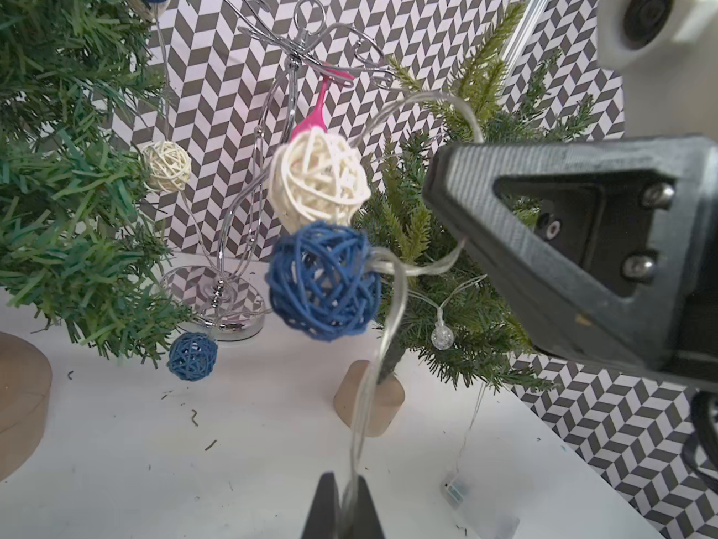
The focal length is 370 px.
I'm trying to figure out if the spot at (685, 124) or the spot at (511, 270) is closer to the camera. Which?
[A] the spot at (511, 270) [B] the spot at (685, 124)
A

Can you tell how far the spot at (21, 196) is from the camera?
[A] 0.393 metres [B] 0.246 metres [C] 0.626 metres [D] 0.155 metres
D

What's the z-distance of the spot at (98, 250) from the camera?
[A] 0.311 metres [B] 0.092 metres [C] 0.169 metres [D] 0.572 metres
C

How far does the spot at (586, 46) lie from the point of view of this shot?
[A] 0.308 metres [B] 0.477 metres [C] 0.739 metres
C

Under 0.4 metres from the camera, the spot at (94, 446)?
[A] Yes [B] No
A

